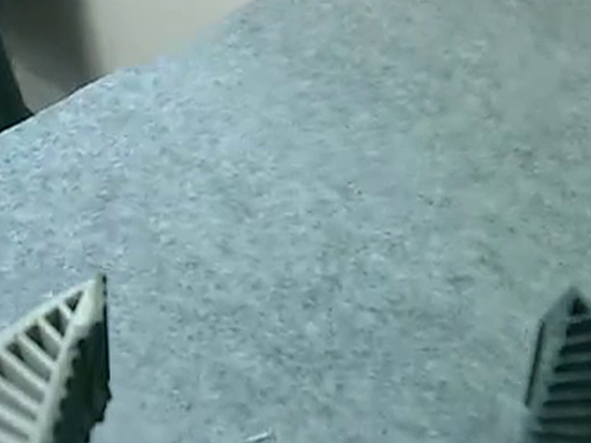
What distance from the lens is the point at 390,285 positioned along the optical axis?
35.0 cm

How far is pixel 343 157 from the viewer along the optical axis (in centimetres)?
41.5

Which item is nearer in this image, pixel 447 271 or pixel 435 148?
pixel 447 271

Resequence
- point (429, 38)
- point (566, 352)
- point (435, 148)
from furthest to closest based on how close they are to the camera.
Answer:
point (429, 38)
point (435, 148)
point (566, 352)

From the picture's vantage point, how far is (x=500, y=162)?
39.9cm

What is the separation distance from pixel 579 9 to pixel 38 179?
1.073 ft

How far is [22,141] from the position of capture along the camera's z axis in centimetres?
45.8

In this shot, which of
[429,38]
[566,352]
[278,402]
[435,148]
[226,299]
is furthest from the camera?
[429,38]

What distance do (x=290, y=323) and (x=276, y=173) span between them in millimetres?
97

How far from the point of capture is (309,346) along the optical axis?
1.086 feet

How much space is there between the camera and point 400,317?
0.337 meters

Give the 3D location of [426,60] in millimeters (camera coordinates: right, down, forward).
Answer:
(74, -92, 472)

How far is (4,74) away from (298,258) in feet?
3.508

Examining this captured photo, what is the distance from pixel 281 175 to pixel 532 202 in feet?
0.380

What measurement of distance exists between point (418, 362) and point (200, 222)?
0.126 metres

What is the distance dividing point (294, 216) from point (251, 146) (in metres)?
0.061

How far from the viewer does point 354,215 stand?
0.383 meters

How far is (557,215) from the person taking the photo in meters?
0.371

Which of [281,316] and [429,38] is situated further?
[429,38]

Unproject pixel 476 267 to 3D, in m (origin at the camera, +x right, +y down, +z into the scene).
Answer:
(0.075, 0.019, 0.354)

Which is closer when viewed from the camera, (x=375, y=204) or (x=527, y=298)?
(x=527, y=298)

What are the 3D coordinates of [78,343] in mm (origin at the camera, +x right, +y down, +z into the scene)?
(-29, 16, 107)

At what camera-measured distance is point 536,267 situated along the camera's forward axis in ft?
1.152
